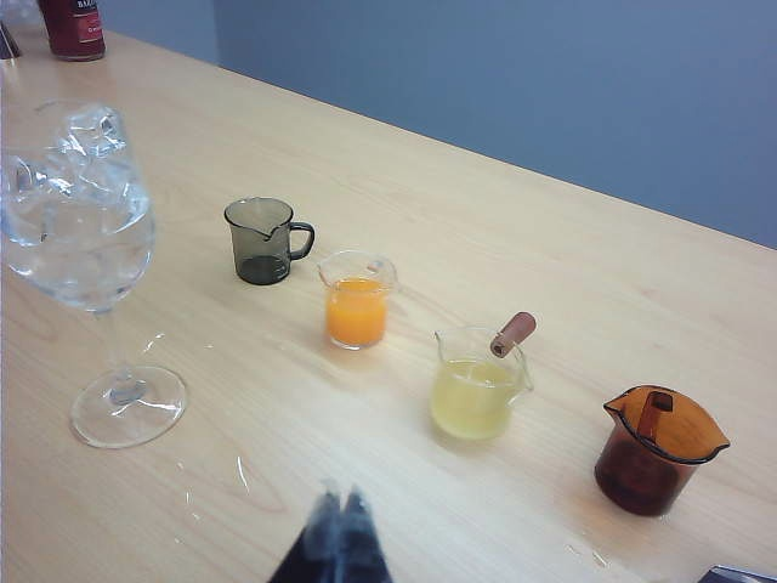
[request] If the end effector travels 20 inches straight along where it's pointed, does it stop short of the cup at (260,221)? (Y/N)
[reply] N
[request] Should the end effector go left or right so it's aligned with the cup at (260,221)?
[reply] left
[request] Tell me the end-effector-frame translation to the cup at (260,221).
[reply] 4.9 inches left, 5.1 inches down, 15.8 inches forward
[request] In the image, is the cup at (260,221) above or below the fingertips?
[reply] above
